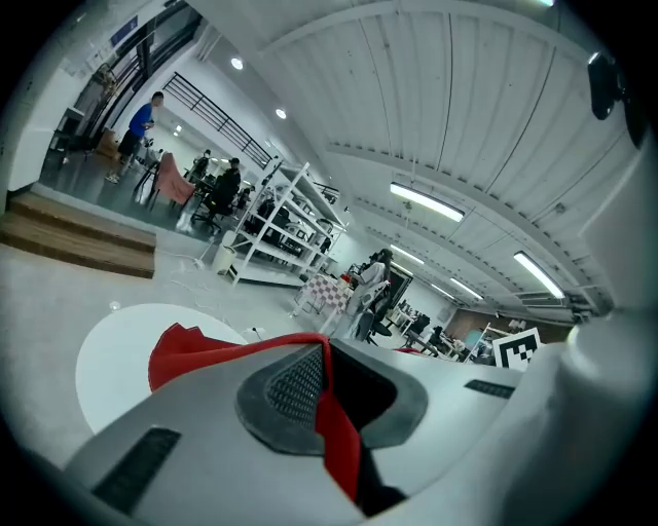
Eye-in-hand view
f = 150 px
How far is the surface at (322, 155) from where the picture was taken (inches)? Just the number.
102
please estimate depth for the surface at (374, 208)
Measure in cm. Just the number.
378
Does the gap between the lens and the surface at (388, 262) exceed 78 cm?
Yes.
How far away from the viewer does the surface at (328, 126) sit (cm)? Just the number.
201
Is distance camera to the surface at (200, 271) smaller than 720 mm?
No.
